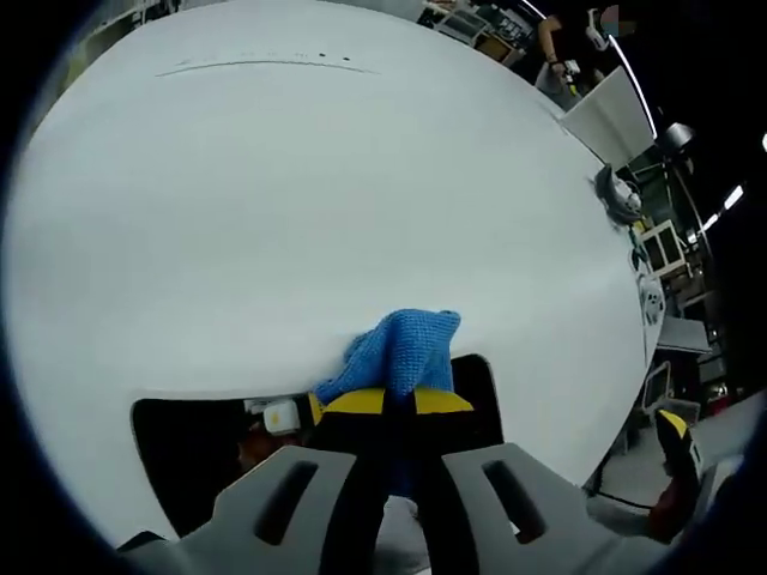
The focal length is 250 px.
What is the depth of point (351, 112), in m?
0.209
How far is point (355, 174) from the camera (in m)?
0.181
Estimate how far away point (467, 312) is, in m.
0.178
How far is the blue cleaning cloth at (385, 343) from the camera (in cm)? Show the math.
Actual span ≈ 3.3 cm
Opposite edges: (384, 318), (389, 390)
Span in the image = √((389 - 384)² + (390 - 318)²) = 72 px
Depth = focal length · actual span / span in the image = 250 · 3.3 / 72 = 11.5 cm
